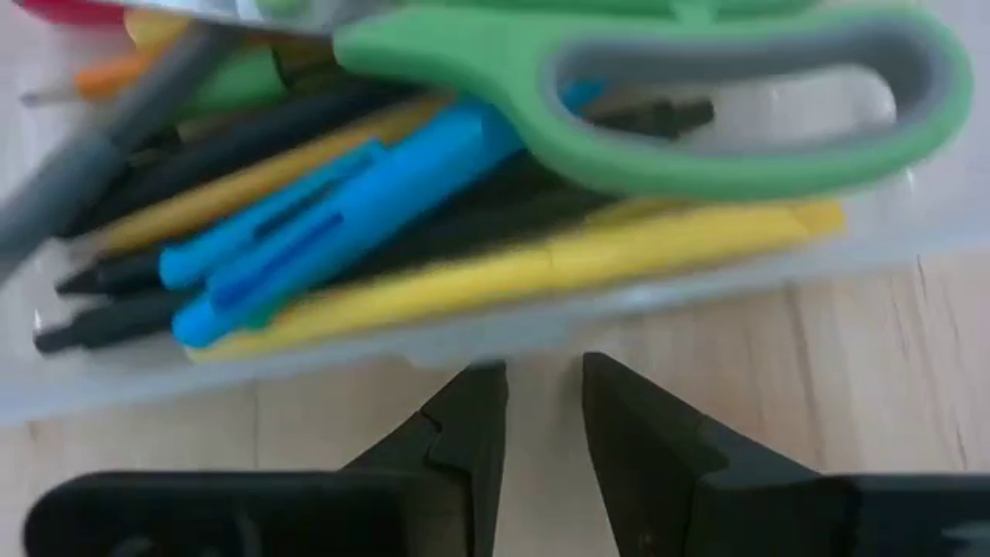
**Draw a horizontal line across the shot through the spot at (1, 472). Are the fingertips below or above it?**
above

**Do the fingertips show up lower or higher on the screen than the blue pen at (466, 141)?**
lower

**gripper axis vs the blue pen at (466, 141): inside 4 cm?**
no

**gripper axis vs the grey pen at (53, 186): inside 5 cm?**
no

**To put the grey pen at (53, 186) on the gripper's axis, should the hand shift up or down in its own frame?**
up

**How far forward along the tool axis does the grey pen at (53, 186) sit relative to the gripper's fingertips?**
approx. 1.0 cm

